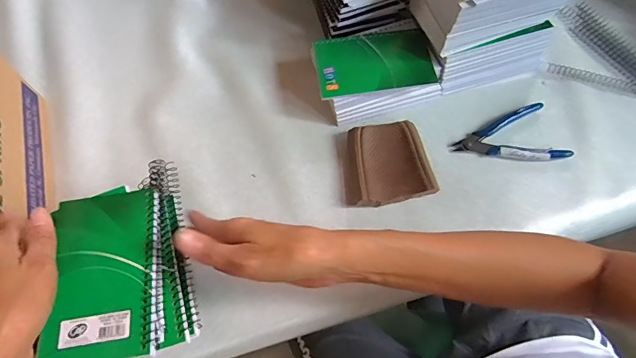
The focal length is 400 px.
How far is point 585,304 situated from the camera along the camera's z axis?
33.7 centimetres

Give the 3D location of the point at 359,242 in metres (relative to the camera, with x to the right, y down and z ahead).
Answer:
(0.030, 0.046, 0.296)

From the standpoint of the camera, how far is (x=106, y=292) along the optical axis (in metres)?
0.30

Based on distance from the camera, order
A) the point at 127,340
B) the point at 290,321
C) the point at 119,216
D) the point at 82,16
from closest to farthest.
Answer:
the point at 127,340
the point at 119,216
the point at 290,321
the point at 82,16

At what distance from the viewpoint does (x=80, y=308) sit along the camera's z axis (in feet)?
0.97

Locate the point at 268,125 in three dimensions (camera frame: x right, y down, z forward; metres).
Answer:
(-0.059, -0.063, 0.468)

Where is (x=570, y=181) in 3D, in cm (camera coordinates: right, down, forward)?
(27.7, 0.1, 45.0)

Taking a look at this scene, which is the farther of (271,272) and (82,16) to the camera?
(82,16)

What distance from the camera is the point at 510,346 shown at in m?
0.52

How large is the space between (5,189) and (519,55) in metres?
0.56

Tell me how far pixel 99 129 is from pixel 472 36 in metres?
0.43

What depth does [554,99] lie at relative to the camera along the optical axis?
1.618 feet

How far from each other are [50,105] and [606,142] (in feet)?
2.16

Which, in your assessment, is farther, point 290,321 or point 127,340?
point 290,321

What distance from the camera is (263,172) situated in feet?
1.48

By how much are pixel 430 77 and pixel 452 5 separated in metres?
0.08

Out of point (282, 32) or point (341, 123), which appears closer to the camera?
point (341, 123)

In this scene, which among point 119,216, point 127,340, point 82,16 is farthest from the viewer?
point 82,16

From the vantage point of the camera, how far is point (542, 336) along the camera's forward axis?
509mm

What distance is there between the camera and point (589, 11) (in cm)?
53.5

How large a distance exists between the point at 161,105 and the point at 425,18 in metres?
0.33

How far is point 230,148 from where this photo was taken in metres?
0.46

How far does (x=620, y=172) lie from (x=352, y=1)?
1.156 ft
